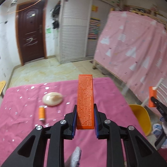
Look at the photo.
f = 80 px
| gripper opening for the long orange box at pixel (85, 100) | 0.024 m |
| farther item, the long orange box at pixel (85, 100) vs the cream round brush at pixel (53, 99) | the cream round brush |
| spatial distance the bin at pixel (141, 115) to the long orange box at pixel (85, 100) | 0.549 m |
